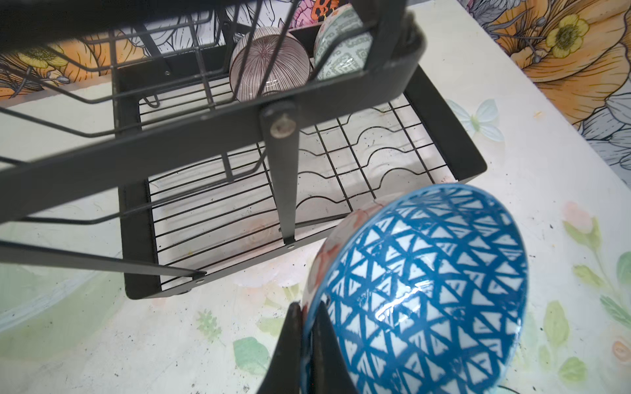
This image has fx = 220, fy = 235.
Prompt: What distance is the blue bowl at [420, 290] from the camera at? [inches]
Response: 5.5 inches

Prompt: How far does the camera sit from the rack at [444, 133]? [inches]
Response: 12.2 inches

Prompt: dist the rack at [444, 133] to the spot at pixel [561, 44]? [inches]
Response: 14.4 inches

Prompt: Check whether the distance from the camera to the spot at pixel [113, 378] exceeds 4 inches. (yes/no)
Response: yes

